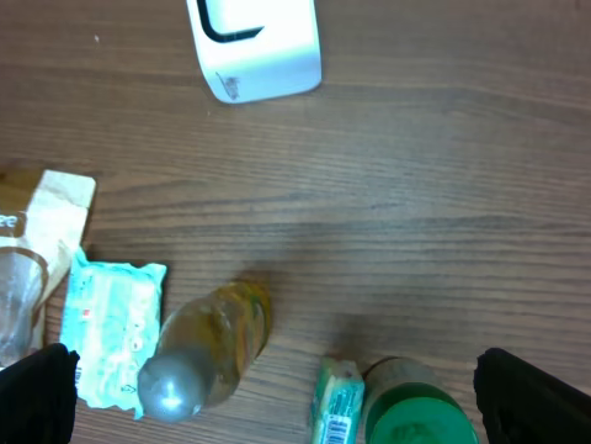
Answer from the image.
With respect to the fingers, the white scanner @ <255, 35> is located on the left.
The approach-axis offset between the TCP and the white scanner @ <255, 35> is 0.237 metres.
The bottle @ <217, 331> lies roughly 0.122 metres from the fingertips.
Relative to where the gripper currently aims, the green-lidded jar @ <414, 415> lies 0.076 metres right and 0.134 metres down.
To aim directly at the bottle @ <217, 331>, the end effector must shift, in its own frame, down.
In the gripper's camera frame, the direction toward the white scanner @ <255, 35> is up.
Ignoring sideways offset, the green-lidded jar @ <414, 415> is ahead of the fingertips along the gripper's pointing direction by 0.097 metres.
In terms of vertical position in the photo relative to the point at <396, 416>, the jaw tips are further up.
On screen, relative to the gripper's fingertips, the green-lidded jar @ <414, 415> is lower.
